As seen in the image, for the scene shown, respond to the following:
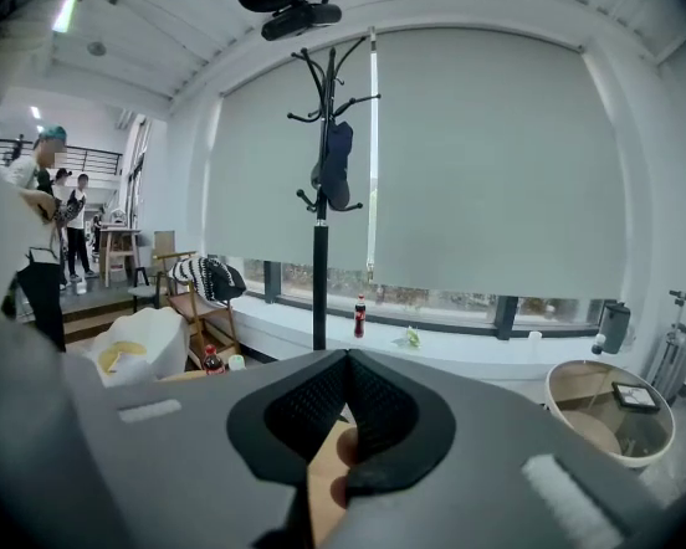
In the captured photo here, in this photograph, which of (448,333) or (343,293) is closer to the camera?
(448,333)

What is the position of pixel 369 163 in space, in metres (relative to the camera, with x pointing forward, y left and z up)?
(0.968, -0.155, 0.643)

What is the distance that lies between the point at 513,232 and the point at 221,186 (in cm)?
223.7

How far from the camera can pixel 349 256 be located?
111.3 centimetres

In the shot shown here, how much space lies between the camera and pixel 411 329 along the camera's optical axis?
1.001m

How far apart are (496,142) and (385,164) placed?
2.087 feet

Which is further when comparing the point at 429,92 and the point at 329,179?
the point at 429,92

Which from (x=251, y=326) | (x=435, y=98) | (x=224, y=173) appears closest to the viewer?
(x=435, y=98)

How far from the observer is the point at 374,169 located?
3.171 ft

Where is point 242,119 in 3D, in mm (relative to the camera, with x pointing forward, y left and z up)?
(1270, 936, 1403)

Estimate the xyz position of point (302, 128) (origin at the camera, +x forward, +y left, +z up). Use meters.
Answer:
(1.069, 0.288, 1.013)

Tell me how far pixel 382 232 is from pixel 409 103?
0.806 metres

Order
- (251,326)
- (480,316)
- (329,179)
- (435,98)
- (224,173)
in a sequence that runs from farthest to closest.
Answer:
(224,173) → (251,326) → (480,316) → (435,98) → (329,179)

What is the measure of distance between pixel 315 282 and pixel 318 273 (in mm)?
34

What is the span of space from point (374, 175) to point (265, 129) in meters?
1.030

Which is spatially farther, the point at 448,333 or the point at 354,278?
the point at 354,278

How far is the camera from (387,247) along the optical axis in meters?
1.020

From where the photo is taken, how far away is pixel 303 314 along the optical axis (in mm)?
1319

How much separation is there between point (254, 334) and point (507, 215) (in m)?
1.747

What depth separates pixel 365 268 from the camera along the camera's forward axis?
1090 mm

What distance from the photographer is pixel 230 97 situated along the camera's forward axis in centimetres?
131.2

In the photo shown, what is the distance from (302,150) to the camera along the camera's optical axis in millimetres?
1099

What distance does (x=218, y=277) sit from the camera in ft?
3.330
